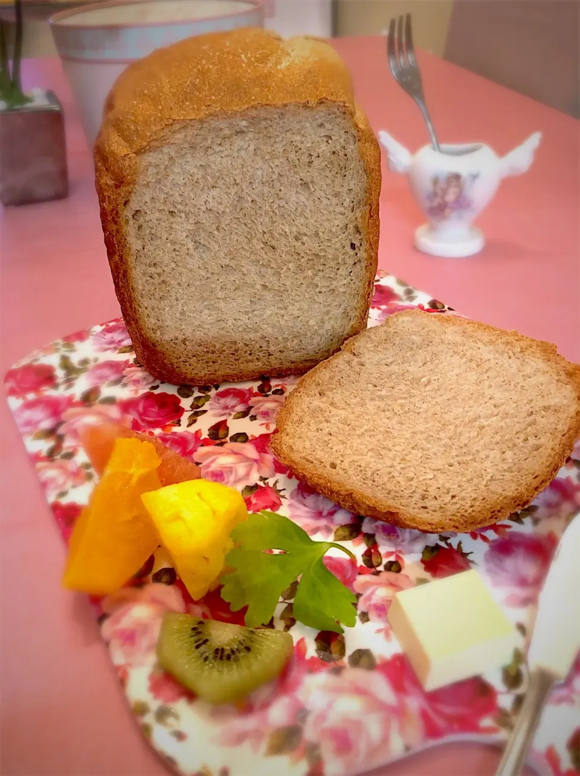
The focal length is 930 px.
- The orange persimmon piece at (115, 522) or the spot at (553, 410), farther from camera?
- the spot at (553, 410)
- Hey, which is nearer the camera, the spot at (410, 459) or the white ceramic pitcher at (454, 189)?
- the spot at (410, 459)
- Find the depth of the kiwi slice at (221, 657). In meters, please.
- 0.317 m
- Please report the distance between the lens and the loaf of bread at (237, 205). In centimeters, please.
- 41.3 cm
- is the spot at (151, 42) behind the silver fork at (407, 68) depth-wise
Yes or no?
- no
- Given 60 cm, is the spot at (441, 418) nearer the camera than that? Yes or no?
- yes
